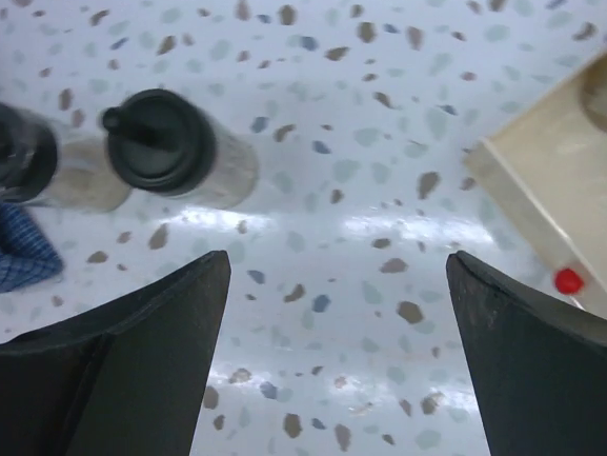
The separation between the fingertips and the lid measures 14.7 cm.
